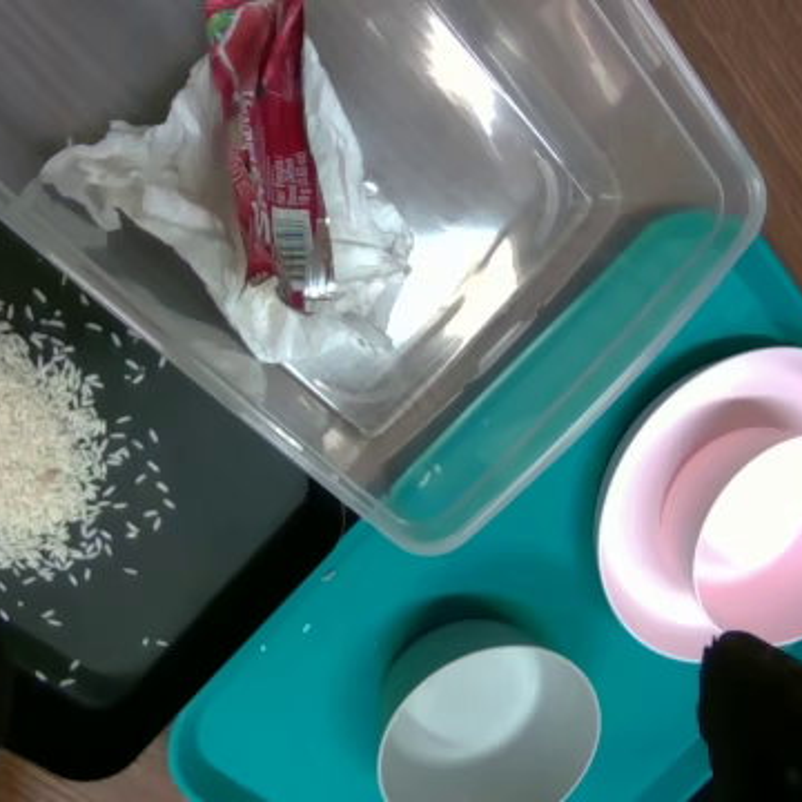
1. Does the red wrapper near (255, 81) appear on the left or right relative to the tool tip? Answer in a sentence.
To center on the red wrapper, the arm must translate left.
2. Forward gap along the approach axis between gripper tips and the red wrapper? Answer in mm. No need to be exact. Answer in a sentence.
The red wrapper lies ahead of the gripper tips, along the gripper axis, by 221 millimetres.
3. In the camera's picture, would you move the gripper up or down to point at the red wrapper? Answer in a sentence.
To be aimed dead at the red wrapper, I should move in my camera view up.
